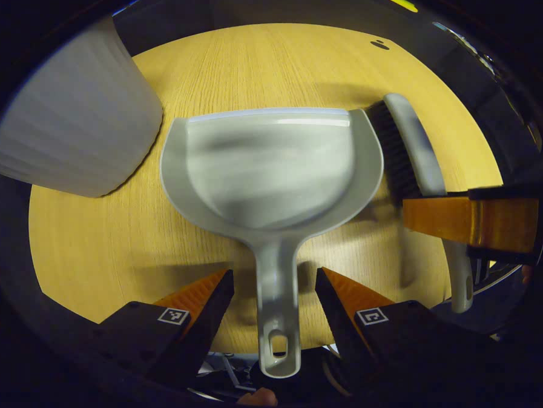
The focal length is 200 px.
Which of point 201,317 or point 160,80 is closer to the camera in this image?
point 201,317

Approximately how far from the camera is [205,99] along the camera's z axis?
0.678 feet

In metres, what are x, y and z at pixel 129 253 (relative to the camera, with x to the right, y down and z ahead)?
(-0.160, 0.061, 0.170)

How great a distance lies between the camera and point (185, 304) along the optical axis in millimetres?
91

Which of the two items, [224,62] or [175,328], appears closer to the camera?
[175,328]

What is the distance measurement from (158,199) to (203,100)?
0.148 metres

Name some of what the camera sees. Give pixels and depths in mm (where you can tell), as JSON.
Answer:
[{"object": "small broom", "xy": [411, 148]}, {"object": "grey dustpan", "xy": [272, 167], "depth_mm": 176}, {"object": "white ribbed garbage bin", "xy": [78, 118]}, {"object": "wooden desktop", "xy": [260, 63], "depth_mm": 223}]

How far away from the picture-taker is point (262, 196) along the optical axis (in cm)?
17.2

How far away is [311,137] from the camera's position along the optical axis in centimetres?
17.6

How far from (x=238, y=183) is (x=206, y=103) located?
0.135m

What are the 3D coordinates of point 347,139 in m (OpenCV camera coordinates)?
(0.074, -0.072, 0.174)

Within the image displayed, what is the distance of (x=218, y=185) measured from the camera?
6.89 inches

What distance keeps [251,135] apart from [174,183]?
8.8cm

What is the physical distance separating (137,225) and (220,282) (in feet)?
0.423

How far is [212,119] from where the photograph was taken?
176 millimetres

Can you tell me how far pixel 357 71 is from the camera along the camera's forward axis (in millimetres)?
222

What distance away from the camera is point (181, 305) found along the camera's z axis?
0.088m
